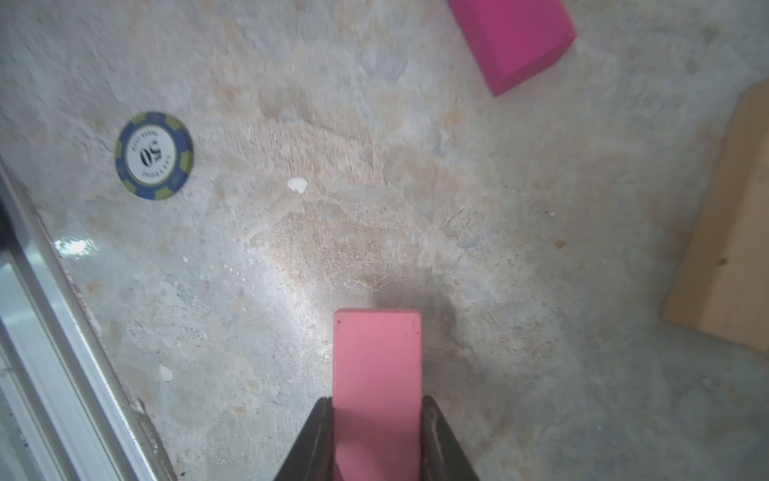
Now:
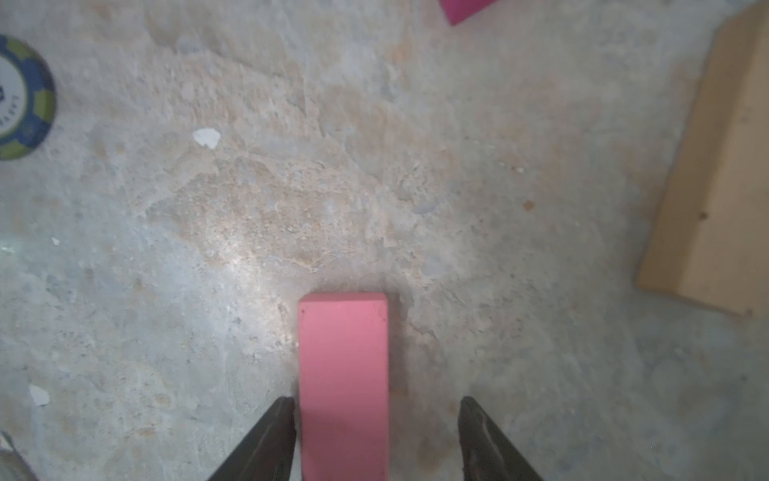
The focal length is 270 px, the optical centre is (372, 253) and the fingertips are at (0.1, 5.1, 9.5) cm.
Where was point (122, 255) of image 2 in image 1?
[230, 272]
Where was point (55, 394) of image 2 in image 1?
[176, 373]
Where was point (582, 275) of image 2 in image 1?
[610, 306]
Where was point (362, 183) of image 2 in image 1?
[416, 222]
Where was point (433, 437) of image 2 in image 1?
[470, 438]
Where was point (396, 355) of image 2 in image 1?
[440, 364]
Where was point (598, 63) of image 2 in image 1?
[625, 124]
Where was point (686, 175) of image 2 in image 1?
[709, 223]
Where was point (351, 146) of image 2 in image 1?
[408, 193]
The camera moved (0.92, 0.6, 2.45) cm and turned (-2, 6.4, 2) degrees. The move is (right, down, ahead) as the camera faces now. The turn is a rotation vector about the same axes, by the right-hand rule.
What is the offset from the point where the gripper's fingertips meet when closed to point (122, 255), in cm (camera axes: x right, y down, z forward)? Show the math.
In image 1: (230, 272)
Lens distortion: small
Corrected for the turn = (230, 272) rotated by (2, -6.4, -2) degrees = (190, 269)
Disparity in x = 190 - 122 = 68 px
Pixels from centre = 190 - 372 = -182 px
Depth = (focal length · move right - pixels from centre · move ahead) / disparity = (270 · 0.92 - (-182) · 2.45) / 68 = (248.4 - (-445.9)) / 68 = 694.3 / 68 = 10.2 cm
Right of the camera = (x - centre x) · depth / focal length = (122 - 372) · 10.2 / 270 = -9.4 cm
Down from the camera = (y - centre y) · depth / focal length = (255 - 253) · 10.2 / 270 = 0.1 cm
Offset = (right, down, depth) - fingertips = (-9.4, 0.1, 10.2) - (0.1, 5.1, 9.5) = (-9.5, -5.0, 0.7) cm
If I closed now, would that point be between the fingertips? no
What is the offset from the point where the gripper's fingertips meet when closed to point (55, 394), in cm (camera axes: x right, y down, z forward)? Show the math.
In image 1: (176, 373)
Lens distortion: small
Corrected for the turn = (176, 373) rotated by (2, -6.4, -2) degrees = (134, 380)
Disparity in x = 134 - 55 = 79 px
Pixels from centre = 134 - 372 = -238 px
Depth = (focal length · move right - pixels from centre · move ahead) / disparity = (270 · 0.92 - (-238) · 2.45) / 79 = (248.4 - (-583.1)) / 79 = 831.5 / 79 = 10.5 cm
Right of the camera ≈ -12.4 cm
Down from the camera ≈ 5.1 cm
Offset = (right, down, depth) - fingertips = (-12.4, 5.1, 10.5) - (0.1, 5.1, 9.5) = (-12.5, 0.0, 1.0) cm
If I closed now, would that point be between the fingertips? no
